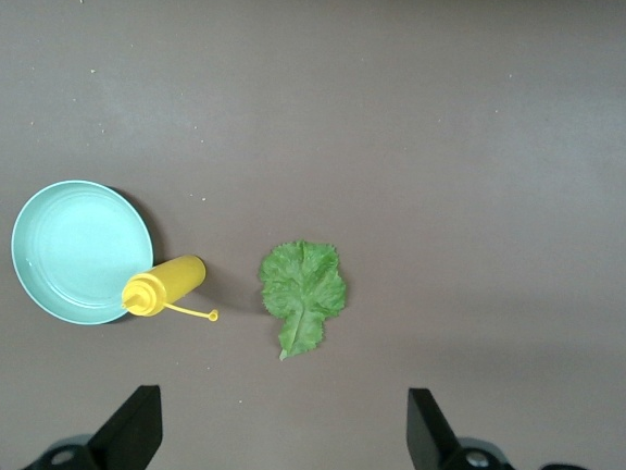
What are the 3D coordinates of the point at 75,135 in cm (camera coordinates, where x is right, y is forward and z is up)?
(-32.5, 57.6, 13.6)

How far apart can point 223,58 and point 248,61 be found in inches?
1.31

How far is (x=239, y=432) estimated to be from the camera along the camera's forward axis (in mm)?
612

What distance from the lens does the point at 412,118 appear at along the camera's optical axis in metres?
0.55

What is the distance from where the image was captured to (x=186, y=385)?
1.997 ft

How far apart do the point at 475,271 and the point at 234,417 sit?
40.2 centimetres

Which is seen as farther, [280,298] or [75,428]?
[75,428]

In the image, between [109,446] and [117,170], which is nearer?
[109,446]

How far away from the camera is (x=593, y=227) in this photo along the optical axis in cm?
54.6

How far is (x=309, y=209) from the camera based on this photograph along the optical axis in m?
0.57

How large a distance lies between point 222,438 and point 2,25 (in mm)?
647

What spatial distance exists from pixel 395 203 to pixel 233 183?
0.22 metres

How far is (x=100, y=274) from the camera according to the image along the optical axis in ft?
1.94

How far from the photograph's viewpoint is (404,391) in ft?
1.93

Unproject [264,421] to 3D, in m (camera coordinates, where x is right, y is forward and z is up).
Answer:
(-0.071, 0.607, -0.273)

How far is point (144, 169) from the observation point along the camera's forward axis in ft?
1.89

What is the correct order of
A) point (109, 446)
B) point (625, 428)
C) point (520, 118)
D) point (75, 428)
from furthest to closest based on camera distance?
point (75, 428) → point (625, 428) → point (520, 118) → point (109, 446)

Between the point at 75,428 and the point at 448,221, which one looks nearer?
the point at 448,221

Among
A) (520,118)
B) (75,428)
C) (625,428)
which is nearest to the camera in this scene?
(520,118)

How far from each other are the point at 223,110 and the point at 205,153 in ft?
0.20

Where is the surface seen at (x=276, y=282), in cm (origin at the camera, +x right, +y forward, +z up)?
(-5.0, 57.3, -6.4)

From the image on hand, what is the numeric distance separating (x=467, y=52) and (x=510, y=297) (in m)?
0.32

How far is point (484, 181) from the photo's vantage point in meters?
0.55
